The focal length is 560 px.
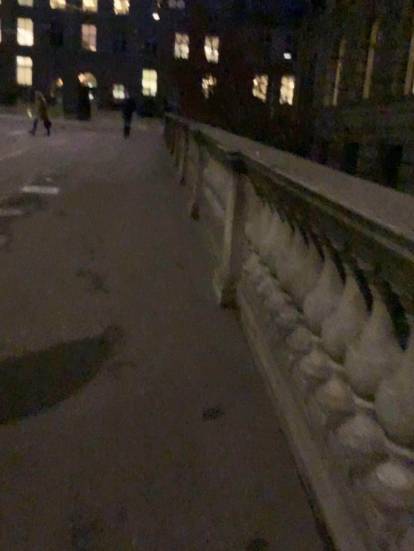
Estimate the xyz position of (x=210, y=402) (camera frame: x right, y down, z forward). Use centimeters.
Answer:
(2, 59, 258)

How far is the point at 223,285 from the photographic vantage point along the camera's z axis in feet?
12.6

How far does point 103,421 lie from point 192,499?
61 cm

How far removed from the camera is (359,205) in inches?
58.0

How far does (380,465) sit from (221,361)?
4.72ft

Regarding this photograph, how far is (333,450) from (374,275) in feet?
2.06

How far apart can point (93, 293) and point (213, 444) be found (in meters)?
1.94

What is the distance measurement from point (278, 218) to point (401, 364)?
1.55 m

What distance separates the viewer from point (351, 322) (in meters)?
1.87

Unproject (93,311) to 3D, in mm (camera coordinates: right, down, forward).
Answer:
(-731, 234, 3606)

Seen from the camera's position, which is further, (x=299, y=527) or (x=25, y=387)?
(x=25, y=387)

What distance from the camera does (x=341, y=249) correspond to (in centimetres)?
187

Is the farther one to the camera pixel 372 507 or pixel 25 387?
pixel 25 387

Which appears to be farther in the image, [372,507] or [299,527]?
[299,527]

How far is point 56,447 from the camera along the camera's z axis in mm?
2184

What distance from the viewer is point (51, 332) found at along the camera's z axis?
3259mm

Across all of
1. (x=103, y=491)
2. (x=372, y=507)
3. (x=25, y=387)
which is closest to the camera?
(x=372, y=507)

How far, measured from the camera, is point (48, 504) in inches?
73.7

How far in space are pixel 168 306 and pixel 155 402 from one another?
127 centimetres

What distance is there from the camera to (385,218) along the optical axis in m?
1.33

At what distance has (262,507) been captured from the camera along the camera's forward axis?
75.1 inches

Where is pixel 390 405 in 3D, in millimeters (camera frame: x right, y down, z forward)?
(498, 354, 1524)

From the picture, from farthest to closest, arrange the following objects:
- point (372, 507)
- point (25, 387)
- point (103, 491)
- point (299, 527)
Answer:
point (25, 387), point (103, 491), point (299, 527), point (372, 507)
